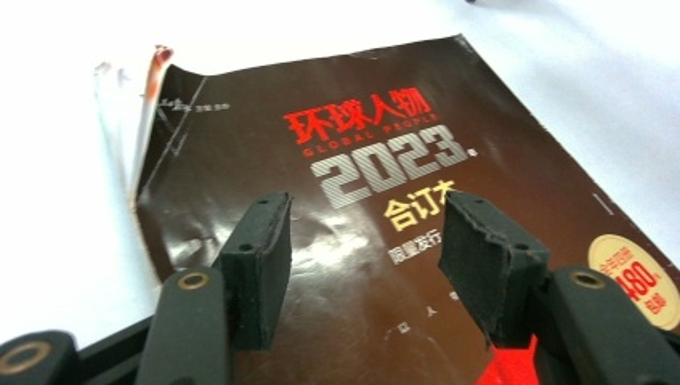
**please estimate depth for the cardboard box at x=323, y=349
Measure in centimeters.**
Cardboard box not visible.

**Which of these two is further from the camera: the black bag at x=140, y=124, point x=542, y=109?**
Not visible.

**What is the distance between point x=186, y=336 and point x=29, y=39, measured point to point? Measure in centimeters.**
Roughly 17.2 cm.

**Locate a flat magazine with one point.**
x=345, y=199

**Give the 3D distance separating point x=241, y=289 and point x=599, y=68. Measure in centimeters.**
Roughly 32.2 cm.

